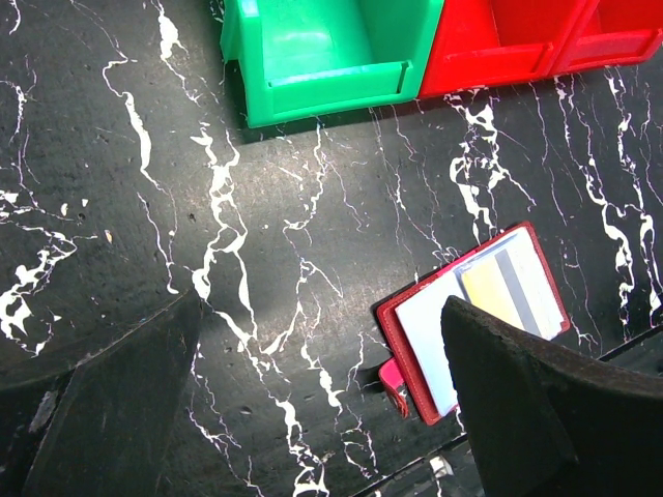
### What is the depth value of pixel (79, 162)?
Approx. 244 mm.

### For my depth test, please say which of pixel (118, 270) and pixel (461, 264) is the farther object.
Pixel (461, 264).

### i need the depth for pixel (310, 125)
Approx. 289 mm.

### For this image, determine the depth of pixel (358, 199).
Approx. 300 mm.

### ok so pixel (264, 133) and pixel (280, 99), which one is further away from the camera in this shot
Pixel (264, 133).

